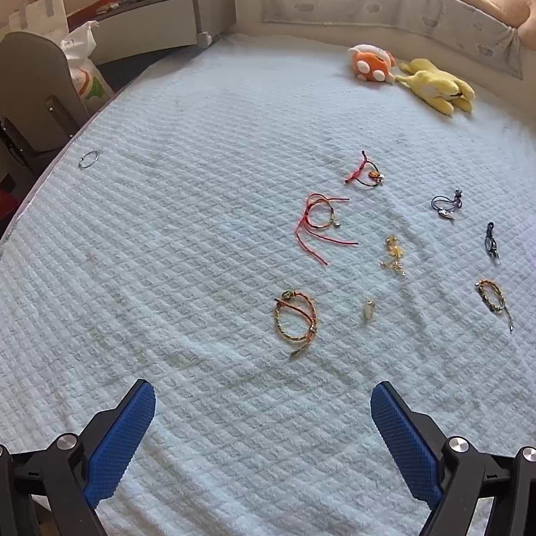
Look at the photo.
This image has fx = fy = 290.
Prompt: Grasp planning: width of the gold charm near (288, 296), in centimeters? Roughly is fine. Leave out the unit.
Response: 5

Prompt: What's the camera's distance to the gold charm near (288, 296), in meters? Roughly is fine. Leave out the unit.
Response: 0.33

